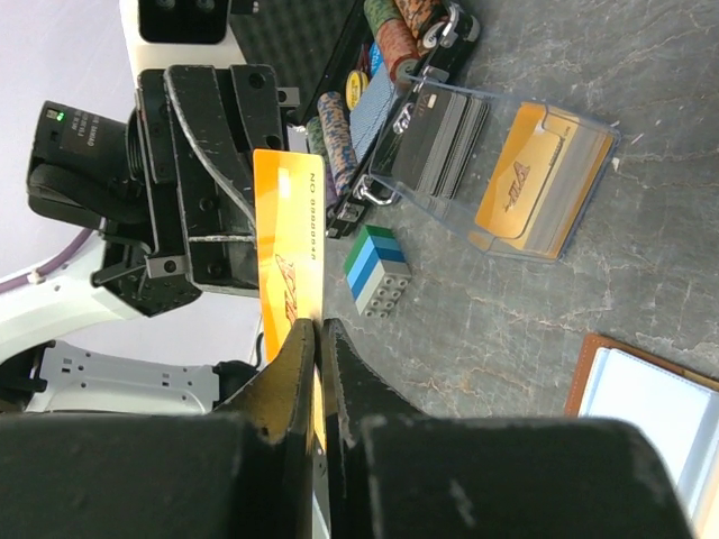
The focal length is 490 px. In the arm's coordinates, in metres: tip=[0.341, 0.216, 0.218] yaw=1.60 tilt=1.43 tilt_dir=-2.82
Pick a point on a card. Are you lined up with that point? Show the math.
Card: at (285, 241)
Where the gripper would land if lowered straight down: (711, 372)
Offset right in the picture ≈ 0.012 m, ignoring height (the point only appears left of the landing spot because of the viewpoint)
Offset up in the picture ≈ 0.021 m
Picture right, in the arm's axes = (cos(yaw), sin(yaw)) = (cos(1.60), sin(1.60)) = (-0.029, 1.000)
Picture up, in the arm's axes = (-sin(yaw), cos(yaw)) = (-1.000, -0.029)
Move = offset right × picture right + offset up × picture up = 0.012 × (-0.029, 1.000) + 0.021 × (-1.000, -0.029) = (-0.021, 0.011) m
Target = tip + move = (0.341, 0.216) + (-0.021, 0.011) = (0.320, 0.227) m
Distance to move = √((-0.021)² + 0.011²) = 0.024 m
Lined up (within 0.02 m)? 0.024 ≥ 0.02, so no
